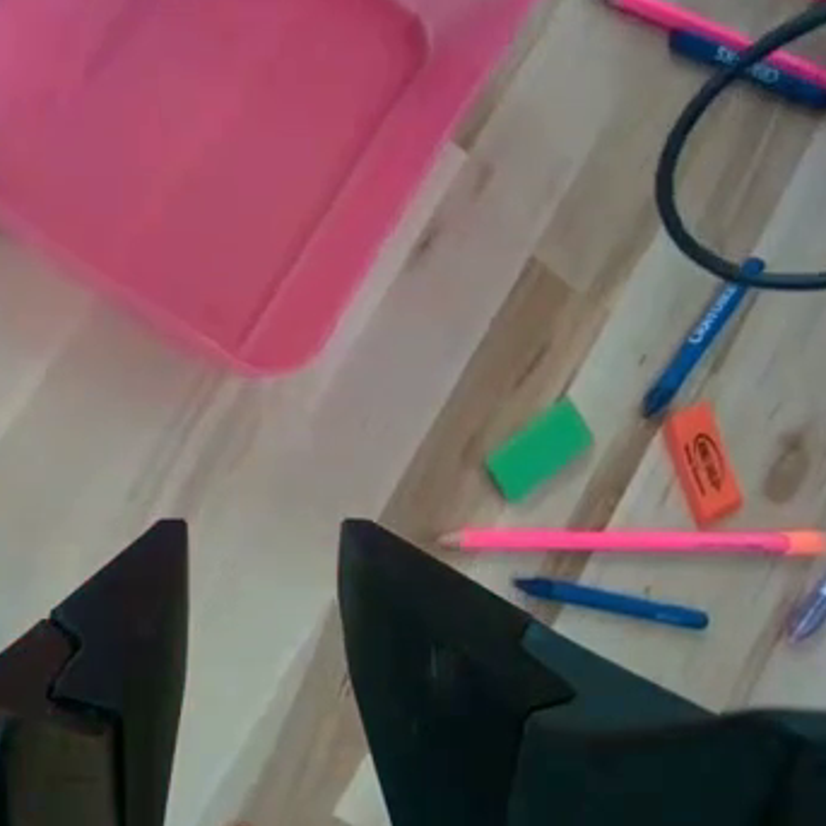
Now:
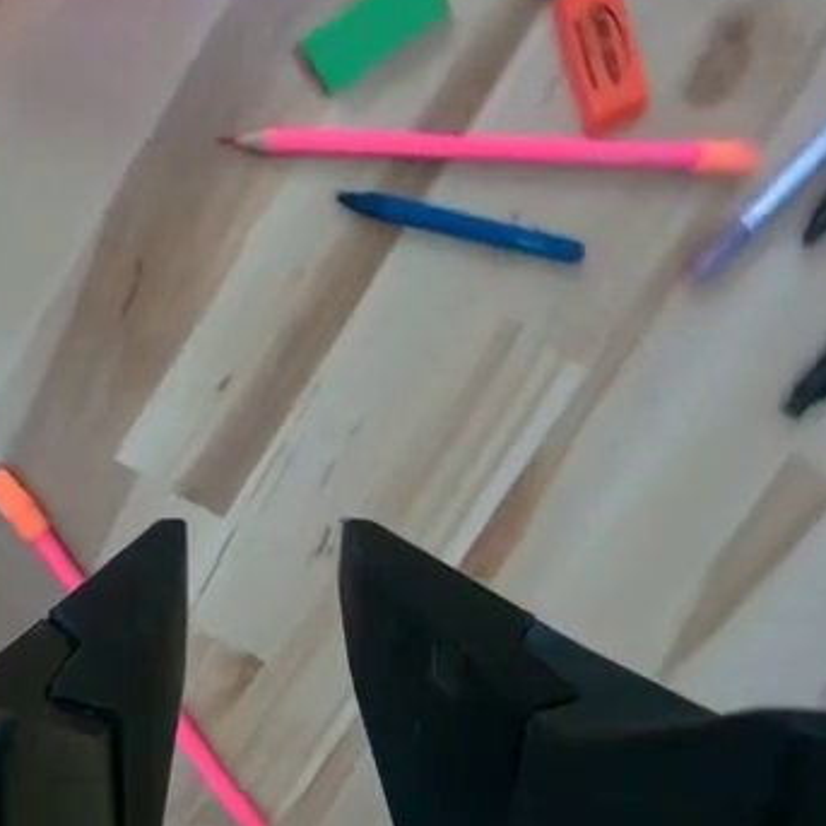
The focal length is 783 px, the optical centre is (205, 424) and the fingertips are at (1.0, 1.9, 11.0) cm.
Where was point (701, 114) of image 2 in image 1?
[779, 507]
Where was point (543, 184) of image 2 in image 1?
[668, 566]
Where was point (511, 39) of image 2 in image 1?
[635, 457]
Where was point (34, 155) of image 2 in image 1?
[280, 550]
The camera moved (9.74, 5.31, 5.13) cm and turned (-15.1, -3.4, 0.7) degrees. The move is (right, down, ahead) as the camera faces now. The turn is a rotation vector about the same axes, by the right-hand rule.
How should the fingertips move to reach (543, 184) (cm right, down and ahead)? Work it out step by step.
Match in image 1: (668, 566)
Lens distortion: small
Corrected for the turn = (668, 566) rotated by (15.1, 3.4, -0.7) degrees = (728, 353)
Parallax in x = 728 - 543 = 185 px
Pixels from centre = 728 - 205 = 523 px
Depth = (focal length * move right - pixels from centre * move ahead) / parallax = (783 * 9.74 - 523 * 5.13) / 185 = (7626.42 - 2682.99) / 185 = 4943.43 / 185 = 26.7 cm
Right of the camera ≈ 11.7 cm
Down from the camera ≈ -8.3 cm
Offset = (right, down, depth) - fingertips = (11.7, -8.3, 26.7) - (1.0, 1.9, 11.0) = (10.7, -10.2, 15.7) cm
Between the fingers? no
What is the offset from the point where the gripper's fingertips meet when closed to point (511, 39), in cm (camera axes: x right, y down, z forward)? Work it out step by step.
Match in image 1: (635, 457)
Lens distortion: small
Corrected for the turn = (635, 457) rotated by (15.1, 3.4, -0.7) degrees = (709, 239)
Parallax in y = 239 - 39 = 200 px
Pixels from centre = 239 - 424 = -185 px
Depth = (focal length * move down - pixels from centre * move ahead) / parallax = (783 * 5.31 - (-185) * 5.13) / 200 = (4157.73 - (-949.05)) / 200 = 5106.78 / 200 = 25.5 cm
Right of the camera = (x - centre x) * depth / focal length = (511 - 205) * 25.5 / 783 = 10.0 cm
Down from the camera = (y - centre y) * depth / focal length = (39 - 424) * 25.5 / 783 = -12.5 cm
Offset = (right, down, depth) - fingertips = (10.0, -12.5, 25.5) - (1.0, 1.9, 11.0) = (9.0, -14.4, 14.5) cm
Between the fingers? no
